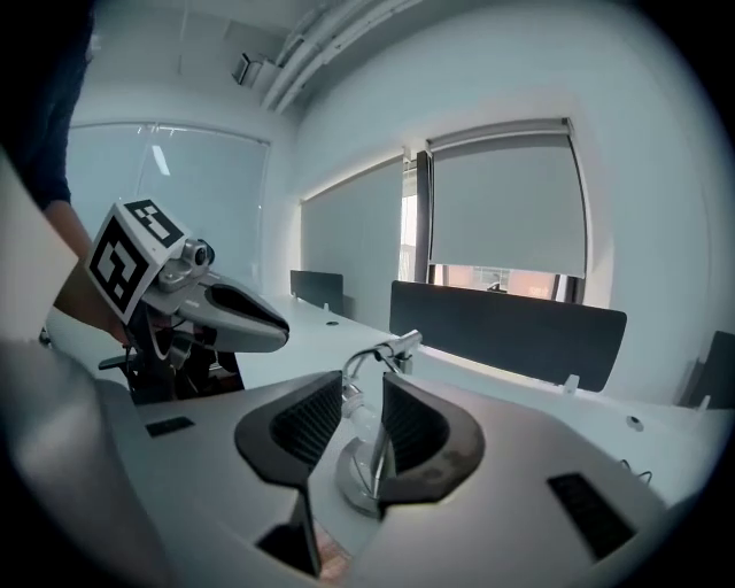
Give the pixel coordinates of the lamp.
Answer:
(364, 458)

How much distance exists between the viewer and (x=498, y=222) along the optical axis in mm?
613

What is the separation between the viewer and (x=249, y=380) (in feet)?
1.29

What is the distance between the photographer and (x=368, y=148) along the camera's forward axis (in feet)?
2.85

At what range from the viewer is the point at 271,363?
49.7 centimetres

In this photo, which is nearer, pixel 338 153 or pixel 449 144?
pixel 449 144

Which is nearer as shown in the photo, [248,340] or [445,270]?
[248,340]

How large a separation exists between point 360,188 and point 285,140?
1.32 metres

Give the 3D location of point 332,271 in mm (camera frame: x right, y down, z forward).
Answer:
(-277, -149, 1343)

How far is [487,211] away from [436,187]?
11.44 inches

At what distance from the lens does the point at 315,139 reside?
1.25m

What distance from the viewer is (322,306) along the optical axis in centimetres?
118.2

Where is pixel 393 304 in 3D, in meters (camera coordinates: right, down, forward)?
(0.108, 0.061, 0.725)

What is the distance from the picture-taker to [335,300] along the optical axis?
3.436 feet

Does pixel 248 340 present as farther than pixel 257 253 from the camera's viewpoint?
No

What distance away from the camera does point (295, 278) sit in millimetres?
1439

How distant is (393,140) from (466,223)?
0.61 m

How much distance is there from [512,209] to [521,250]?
0.18 meters
